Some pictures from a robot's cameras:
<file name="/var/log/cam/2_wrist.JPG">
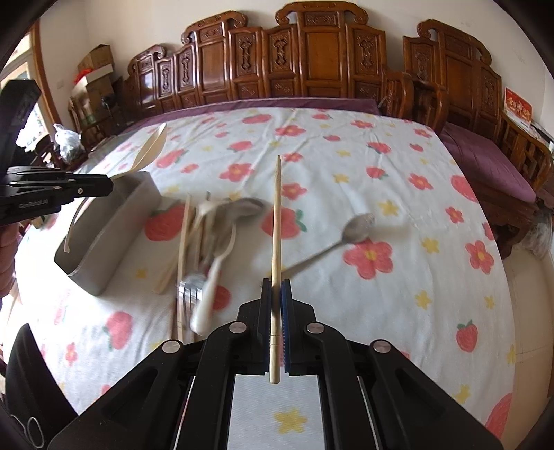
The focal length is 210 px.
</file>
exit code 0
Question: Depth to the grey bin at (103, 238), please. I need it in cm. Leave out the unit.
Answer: 21.0

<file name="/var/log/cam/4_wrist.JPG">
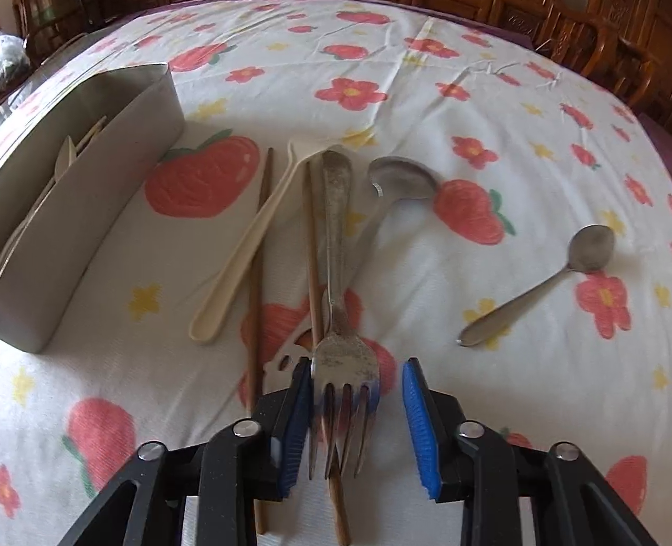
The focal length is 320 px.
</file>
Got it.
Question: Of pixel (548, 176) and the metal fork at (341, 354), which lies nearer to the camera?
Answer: metal fork at (341, 354)

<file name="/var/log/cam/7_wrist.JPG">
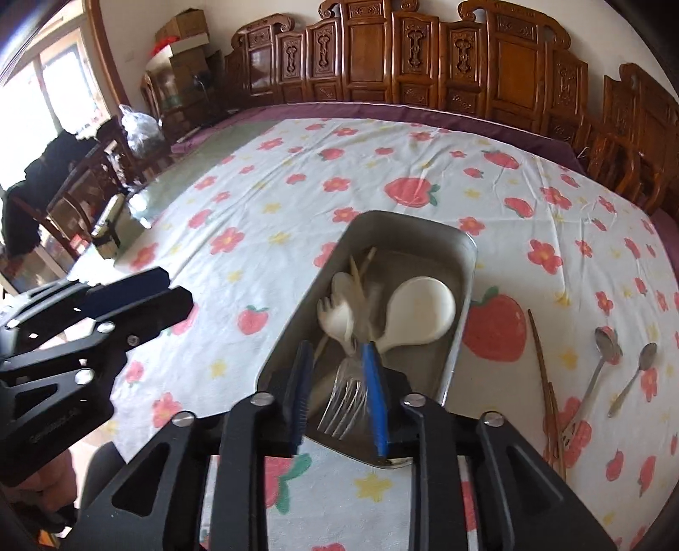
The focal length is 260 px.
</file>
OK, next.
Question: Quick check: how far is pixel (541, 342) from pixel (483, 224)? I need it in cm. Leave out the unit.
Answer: 17.1

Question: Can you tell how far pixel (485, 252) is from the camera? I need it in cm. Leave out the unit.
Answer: 27.1

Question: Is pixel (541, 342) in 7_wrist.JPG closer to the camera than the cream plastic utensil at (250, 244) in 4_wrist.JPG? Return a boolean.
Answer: false

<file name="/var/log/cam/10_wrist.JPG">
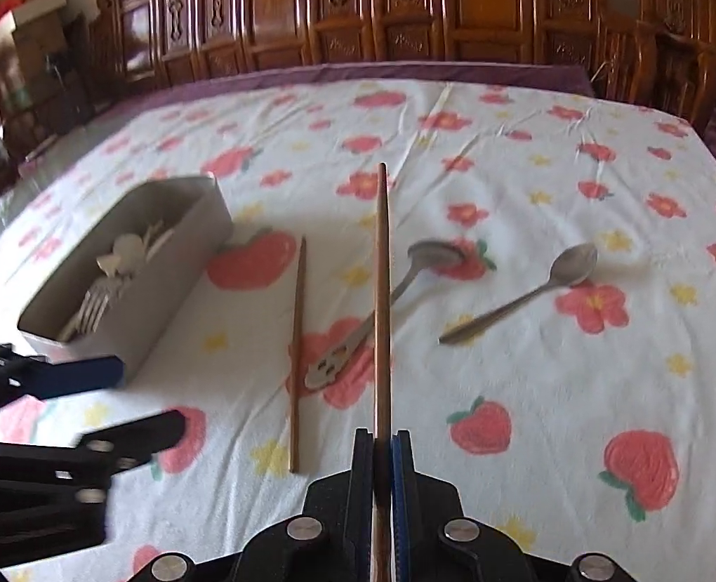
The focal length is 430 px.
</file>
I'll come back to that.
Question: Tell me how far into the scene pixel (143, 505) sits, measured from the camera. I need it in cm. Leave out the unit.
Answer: 21.2

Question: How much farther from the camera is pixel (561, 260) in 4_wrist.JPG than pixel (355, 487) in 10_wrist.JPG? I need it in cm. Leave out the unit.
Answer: 7.4

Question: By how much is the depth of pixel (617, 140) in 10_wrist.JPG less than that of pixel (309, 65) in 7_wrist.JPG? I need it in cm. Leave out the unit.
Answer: 58.2

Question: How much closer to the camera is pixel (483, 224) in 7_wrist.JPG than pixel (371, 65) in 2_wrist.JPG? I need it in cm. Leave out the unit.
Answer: 48.5

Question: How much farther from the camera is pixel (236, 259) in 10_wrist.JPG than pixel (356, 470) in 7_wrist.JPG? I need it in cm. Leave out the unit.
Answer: 20.3

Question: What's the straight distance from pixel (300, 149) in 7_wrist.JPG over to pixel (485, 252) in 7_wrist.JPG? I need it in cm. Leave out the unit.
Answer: 42.0

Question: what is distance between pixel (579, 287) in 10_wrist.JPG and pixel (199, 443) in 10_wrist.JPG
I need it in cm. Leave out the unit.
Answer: 28.0

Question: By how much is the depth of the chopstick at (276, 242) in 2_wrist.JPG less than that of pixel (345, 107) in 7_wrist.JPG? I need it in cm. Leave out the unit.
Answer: 85.0

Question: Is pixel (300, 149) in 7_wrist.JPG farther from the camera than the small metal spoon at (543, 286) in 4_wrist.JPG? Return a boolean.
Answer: true

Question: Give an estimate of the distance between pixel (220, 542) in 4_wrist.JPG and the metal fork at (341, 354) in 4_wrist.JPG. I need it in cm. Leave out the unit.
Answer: 8.8

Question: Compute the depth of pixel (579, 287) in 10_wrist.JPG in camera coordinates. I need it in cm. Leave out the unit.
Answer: 28.7

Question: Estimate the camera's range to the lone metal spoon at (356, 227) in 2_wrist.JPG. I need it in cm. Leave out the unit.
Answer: 22.4

